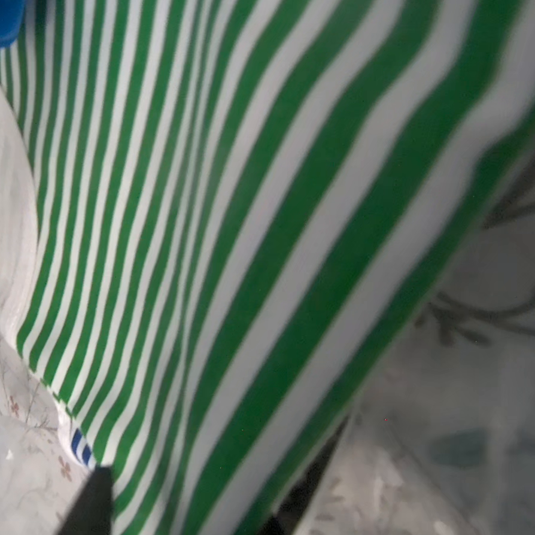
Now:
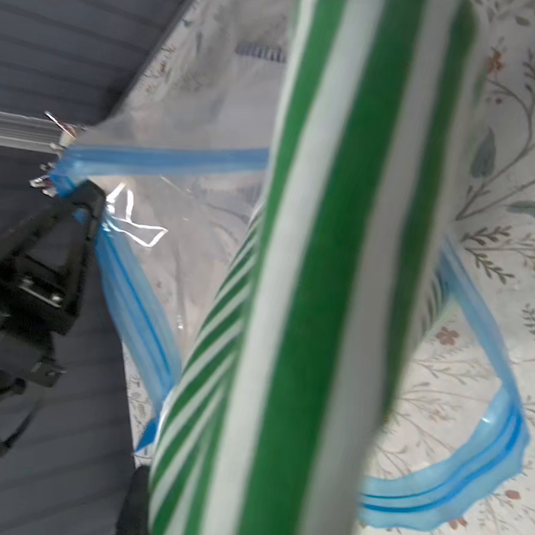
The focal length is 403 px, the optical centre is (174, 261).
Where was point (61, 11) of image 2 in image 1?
out of view
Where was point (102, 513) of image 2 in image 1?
out of view
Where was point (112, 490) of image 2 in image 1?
out of view
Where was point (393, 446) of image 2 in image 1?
out of view
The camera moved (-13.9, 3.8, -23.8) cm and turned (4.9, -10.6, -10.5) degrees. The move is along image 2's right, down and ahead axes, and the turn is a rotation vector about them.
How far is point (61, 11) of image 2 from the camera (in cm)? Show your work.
In image 1: out of view, so can't triangulate
Depth ≈ 59.3 cm
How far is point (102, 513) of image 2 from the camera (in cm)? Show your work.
In image 1: out of view, so can't triangulate
Depth ≈ 71.2 cm
